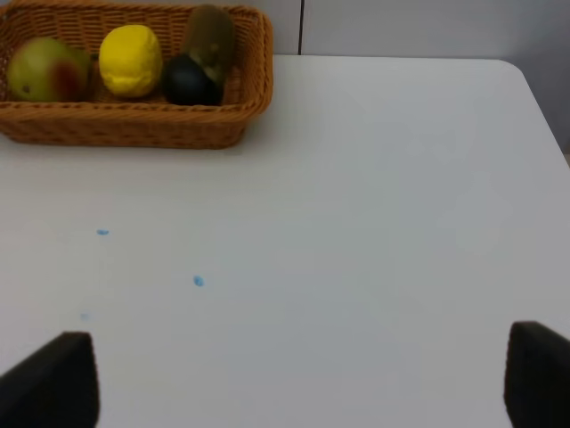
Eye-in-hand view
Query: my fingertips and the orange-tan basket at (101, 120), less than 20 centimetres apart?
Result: No
